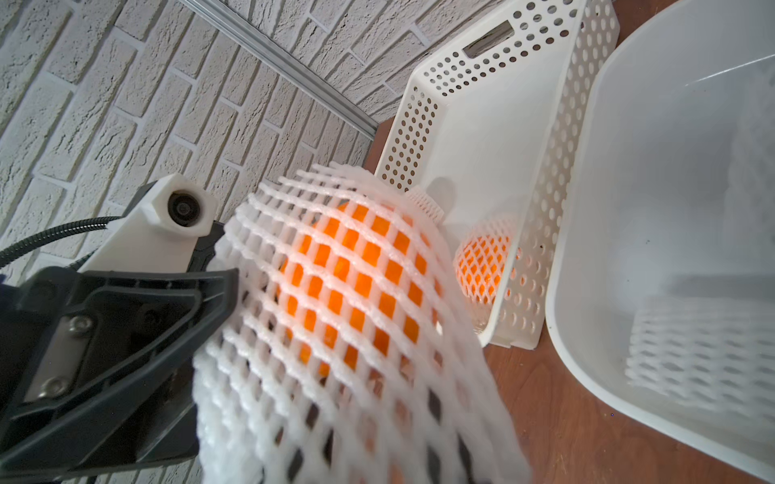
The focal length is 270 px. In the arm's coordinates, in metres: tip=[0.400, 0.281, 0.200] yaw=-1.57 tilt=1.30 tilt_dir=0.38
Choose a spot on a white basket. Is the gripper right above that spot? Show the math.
White basket: pixel (482, 138)
Going straight down, the gripper lands at: (375, 392)
Offset right in the picture ≈ 0.000 m
Offset up in the picture ≈ 0.300 m
Picture right, in the arm's axes = (cos(yaw), sin(yaw)) = (cos(-1.57), sin(-1.57)) = (0.001, -1.000)
Picture up, in the arm's axes = (-sin(yaw), cos(yaw)) = (1.000, 0.001)
Move = offset right * picture right + offset up * picture up = 0.000 * (0.001, -1.000) + 0.300 * (1.000, 0.001) = (0.300, 0.000) m
Target = tip + move = (0.400, 0.281) + (0.300, 0.000) = (0.700, 0.281) m
Distance to move = sqrt(0.300^2 + 0.000^2) = 0.300 m
Lined up (within 0.02 m)? 0.300 >= 0.02, so no
